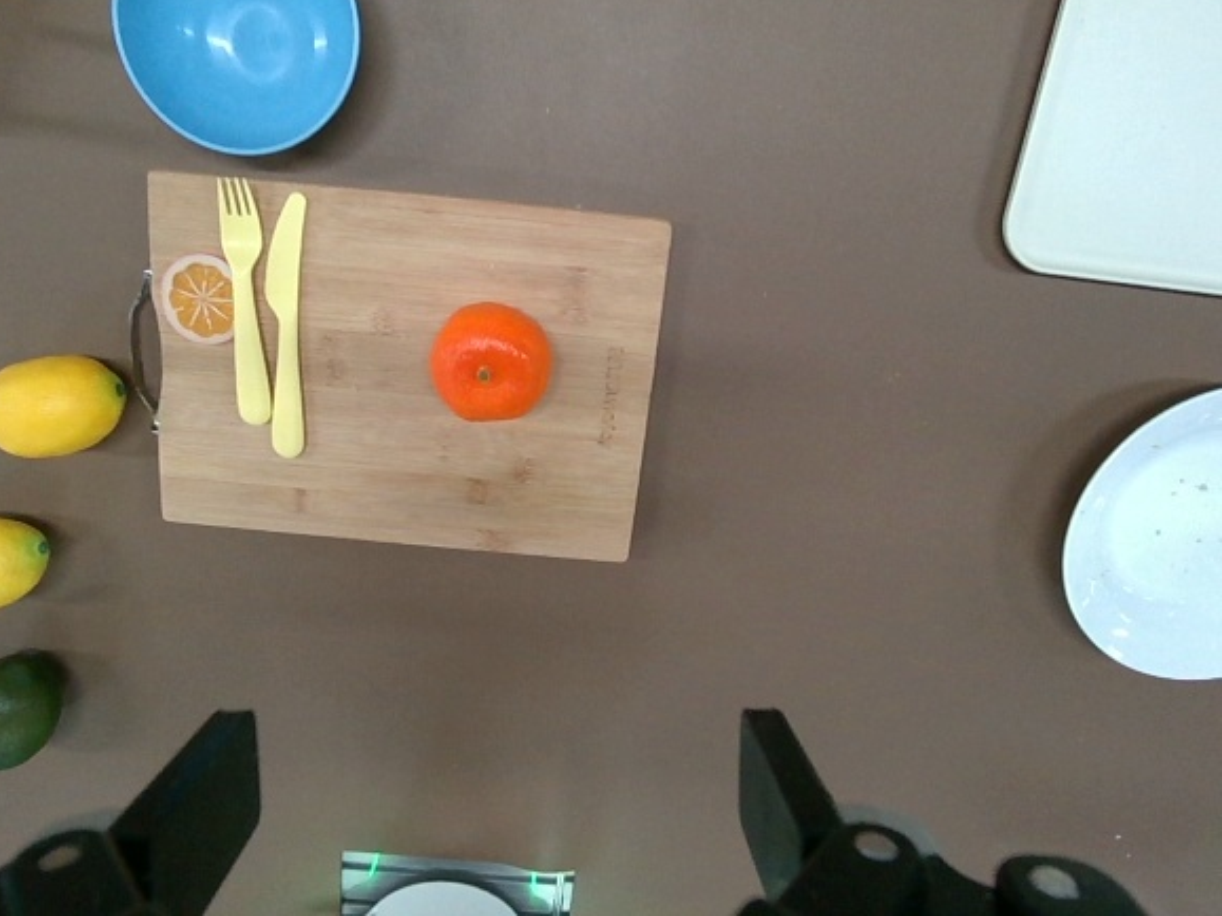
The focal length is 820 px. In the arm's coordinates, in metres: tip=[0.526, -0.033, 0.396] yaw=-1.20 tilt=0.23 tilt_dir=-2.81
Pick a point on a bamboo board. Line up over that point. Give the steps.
Bamboo board: at (393, 471)
Going straight down, the gripper lands at: (541, 334)
Offset right in the picture ≈ -0.105 m
Offset up in the picture ≈ -0.100 m
Picture right, in the arm's axes = (cos(yaw), sin(yaw)) = (cos(-1.20), sin(-1.20)) = (0.362, -0.932)
Picture up, in the arm's axes = (-sin(yaw), cos(yaw)) = (0.932, 0.362)
Move = offset right × picture right + offset up × picture up = -0.105 × (0.362, -0.932) + (-0.100) × (0.932, 0.362) = (-0.131, 0.062) m
Goal = tip + move = (0.526, -0.033) + (-0.131, 0.062) = (0.395, 0.029) m
Length of the move = √((-0.131)² + 0.062²) = 0.145 m
Lined up before the move (within 0.02 m)? 0.145 ≥ 0.02, so no
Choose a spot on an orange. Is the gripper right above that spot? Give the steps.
Orange: at (492, 355)
Going straight down, the gripper lands at: (541, 334)
Offset right in the picture ≈ -0.028 m
Offset up in the picture ≈ -0.005 m
Picture right, in the arm's axes = (cos(yaw), sin(yaw)) = (cos(-1.20), sin(-1.20)) = (0.362, -0.932)
Picture up, in the arm's axes = (-sin(yaw), cos(yaw)) = (0.932, 0.362)
Move = offset right × picture right + offset up × picture up = -0.028 × (0.362, -0.932) + (-0.005) × (0.932, 0.362) = (-0.015, 0.024) m
Goal = tip + move = (0.526, -0.033) + (-0.015, 0.024) = (0.511, -0.009) m
Length of the move = √((-0.015)² + 0.024²) = 0.028 m
Lined up (within 0.02 m)? 0.028 ≥ 0.02, so no
